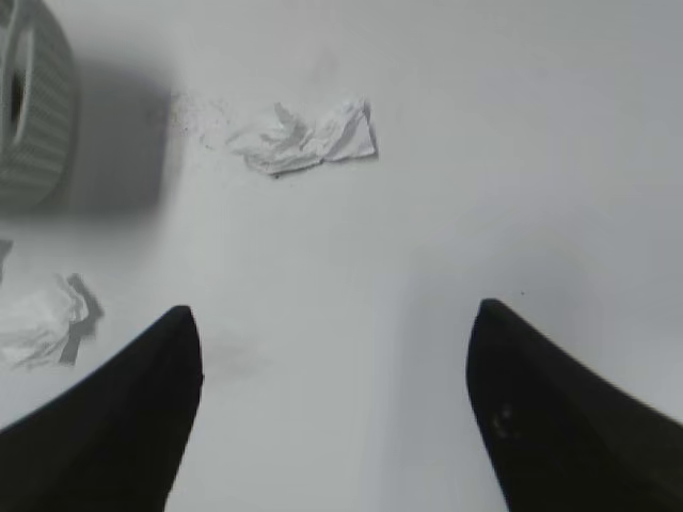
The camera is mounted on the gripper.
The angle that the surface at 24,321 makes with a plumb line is 51°.
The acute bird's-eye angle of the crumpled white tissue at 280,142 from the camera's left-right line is 11°.
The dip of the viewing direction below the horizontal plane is 88°.
